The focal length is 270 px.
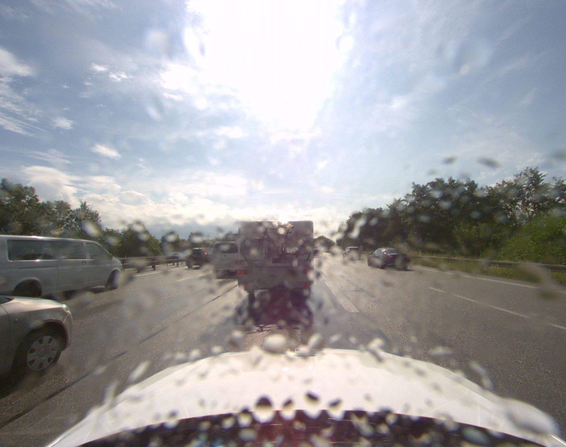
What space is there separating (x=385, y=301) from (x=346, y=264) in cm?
1684

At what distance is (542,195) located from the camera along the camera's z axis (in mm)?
26697

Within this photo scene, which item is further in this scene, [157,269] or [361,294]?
[157,269]

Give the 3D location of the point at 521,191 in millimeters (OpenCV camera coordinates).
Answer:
(24544, -3216, 26736)

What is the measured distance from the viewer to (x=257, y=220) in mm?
7895

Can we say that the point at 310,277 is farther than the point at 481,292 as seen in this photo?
No

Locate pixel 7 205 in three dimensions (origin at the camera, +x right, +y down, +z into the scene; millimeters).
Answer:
(-40611, -2418, 42926)

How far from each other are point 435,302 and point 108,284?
1127cm

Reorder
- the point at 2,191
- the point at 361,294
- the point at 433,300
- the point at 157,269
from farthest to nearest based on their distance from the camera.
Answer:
the point at 2,191 > the point at 157,269 > the point at 361,294 > the point at 433,300

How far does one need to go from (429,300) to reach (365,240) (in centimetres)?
5236

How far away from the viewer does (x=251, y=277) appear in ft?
24.4

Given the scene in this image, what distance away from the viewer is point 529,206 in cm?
2943

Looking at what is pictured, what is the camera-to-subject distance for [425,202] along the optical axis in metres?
30.3

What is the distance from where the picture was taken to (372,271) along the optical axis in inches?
663

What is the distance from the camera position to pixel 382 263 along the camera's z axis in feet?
59.6

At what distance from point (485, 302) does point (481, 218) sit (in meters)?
24.3

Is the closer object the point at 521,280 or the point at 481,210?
the point at 521,280

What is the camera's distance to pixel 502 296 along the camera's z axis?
756 cm

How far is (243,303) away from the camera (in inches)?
293

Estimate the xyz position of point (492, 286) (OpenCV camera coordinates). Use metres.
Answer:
(7.89, 2.35, 9.57)

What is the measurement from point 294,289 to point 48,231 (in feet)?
141

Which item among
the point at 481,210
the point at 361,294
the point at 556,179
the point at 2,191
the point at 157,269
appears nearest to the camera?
the point at 361,294

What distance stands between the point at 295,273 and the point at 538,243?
1544 centimetres
